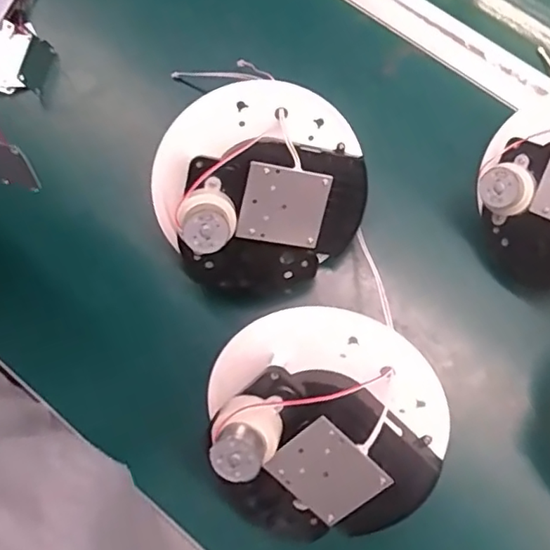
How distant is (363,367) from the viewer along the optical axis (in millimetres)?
291

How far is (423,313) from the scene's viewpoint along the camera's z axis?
0.364 m

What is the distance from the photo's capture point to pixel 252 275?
350mm

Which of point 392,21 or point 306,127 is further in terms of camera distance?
point 392,21

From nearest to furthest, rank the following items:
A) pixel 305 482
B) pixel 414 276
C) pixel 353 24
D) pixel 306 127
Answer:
1. pixel 305 482
2. pixel 306 127
3. pixel 414 276
4. pixel 353 24

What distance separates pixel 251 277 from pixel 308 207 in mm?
62

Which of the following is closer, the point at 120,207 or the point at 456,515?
the point at 456,515

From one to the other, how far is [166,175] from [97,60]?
0.177m

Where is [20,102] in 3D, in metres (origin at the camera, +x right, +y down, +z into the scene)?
(-0.183, -0.127, 0.412)

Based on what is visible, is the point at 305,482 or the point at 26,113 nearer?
the point at 305,482

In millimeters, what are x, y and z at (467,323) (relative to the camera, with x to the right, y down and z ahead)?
(125, 30, 360)

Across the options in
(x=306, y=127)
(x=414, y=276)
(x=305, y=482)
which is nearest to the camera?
(x=305, y=482)

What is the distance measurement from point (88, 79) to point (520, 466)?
0.399 m

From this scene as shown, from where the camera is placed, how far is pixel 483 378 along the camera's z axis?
0.352m

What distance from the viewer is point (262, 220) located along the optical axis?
317 mm

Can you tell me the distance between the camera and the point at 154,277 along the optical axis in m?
0.382

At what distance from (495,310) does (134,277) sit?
23.7cm

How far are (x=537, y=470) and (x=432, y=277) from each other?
0.414ft

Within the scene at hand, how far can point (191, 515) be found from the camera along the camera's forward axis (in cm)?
34.8

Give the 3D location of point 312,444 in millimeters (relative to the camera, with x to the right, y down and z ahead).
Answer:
(19, 79, 284)

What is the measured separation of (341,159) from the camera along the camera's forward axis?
0.327m

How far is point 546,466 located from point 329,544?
13.3 cm

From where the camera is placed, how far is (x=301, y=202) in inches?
12.40
